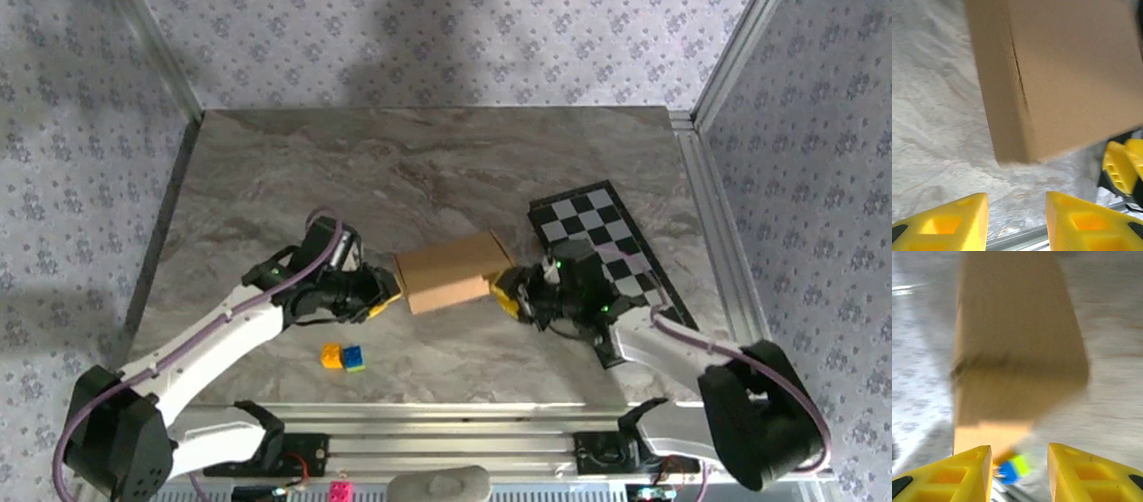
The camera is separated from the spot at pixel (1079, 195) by 15.7 in.
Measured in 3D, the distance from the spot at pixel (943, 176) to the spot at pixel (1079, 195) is 11.4 in.
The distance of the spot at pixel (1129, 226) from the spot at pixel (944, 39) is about 6.6 in.
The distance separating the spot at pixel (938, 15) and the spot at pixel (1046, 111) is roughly 4.3 in.
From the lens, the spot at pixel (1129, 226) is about 2.4 in away.
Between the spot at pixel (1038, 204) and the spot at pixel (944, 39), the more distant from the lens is the spot at pixel (1038, 204).
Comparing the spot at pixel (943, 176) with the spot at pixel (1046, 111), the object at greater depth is the spot at pixel (943, 176).
